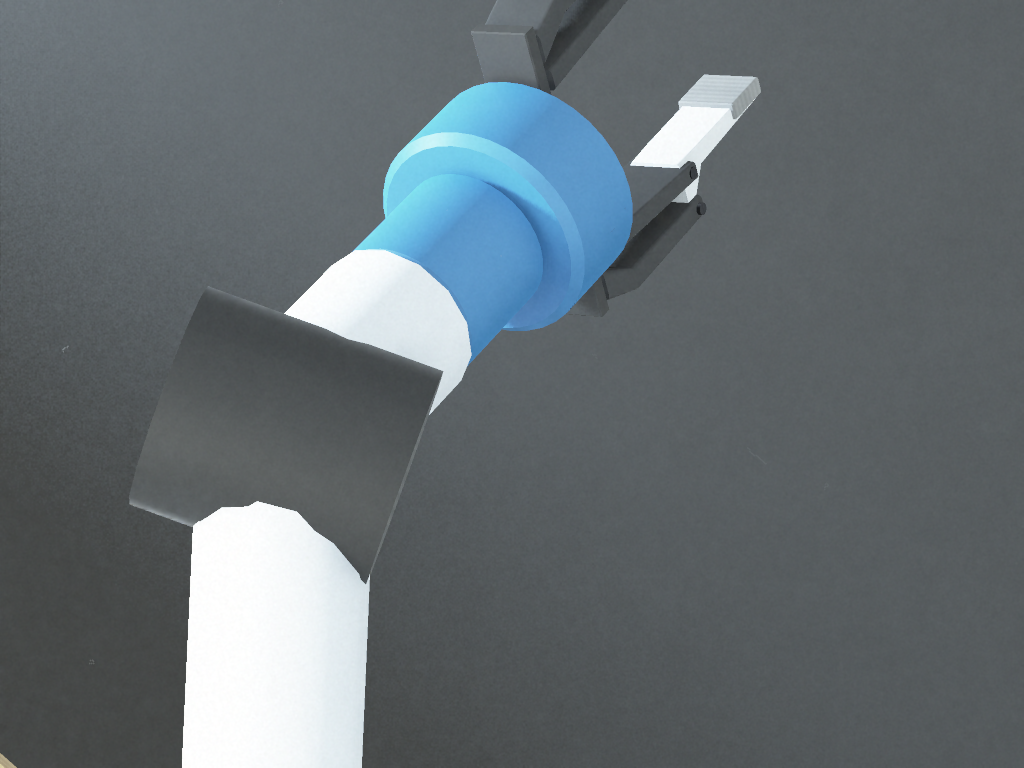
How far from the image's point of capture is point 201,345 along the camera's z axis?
4.831ft

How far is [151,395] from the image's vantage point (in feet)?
8.216

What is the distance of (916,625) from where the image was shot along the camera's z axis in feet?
8.219

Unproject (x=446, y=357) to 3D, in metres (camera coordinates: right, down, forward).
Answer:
(-0.021, -0.009, 1.528)

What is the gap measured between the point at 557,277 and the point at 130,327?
94.9 cm

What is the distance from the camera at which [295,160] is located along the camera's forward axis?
2.504 meters

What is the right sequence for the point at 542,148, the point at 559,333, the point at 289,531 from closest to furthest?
the point at 289,531 → the point at 542,148 → the point at 559,333

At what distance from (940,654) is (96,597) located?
1.486ft

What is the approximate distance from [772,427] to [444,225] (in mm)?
971

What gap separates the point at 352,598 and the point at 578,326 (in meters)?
1.029

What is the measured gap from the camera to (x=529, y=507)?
98.61 inches

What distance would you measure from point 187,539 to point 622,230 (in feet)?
3.091

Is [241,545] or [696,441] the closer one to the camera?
[241,545]

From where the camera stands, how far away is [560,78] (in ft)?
5.253

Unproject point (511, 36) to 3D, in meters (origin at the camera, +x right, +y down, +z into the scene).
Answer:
(0.000, -0.118, 1.588)

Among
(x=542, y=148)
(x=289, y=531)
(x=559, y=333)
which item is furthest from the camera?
(x=559, y=333)

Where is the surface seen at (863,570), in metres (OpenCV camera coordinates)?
(0.188, 0.100, 2.505)

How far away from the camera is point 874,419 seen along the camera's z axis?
2504mm

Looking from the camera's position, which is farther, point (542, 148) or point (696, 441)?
point (696, 441)

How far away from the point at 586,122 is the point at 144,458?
0.697 feet

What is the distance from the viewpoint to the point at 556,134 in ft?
5.172

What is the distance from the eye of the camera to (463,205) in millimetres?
1559

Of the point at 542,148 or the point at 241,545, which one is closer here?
the point at 241,545
